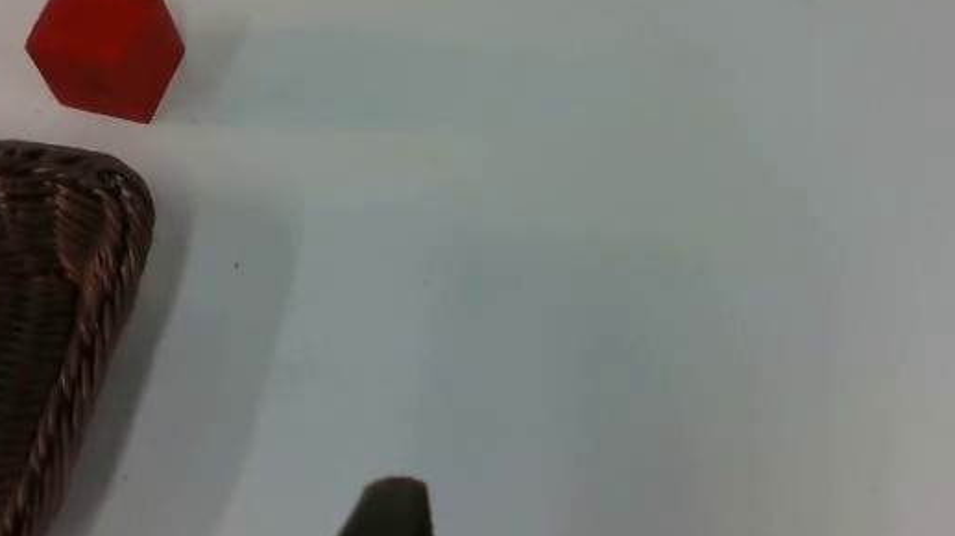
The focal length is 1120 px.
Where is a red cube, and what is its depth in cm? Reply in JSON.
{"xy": [106, 47], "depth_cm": 52.7}
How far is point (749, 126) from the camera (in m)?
0.549
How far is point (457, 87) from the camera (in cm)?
56.8
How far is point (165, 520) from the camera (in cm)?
46.5
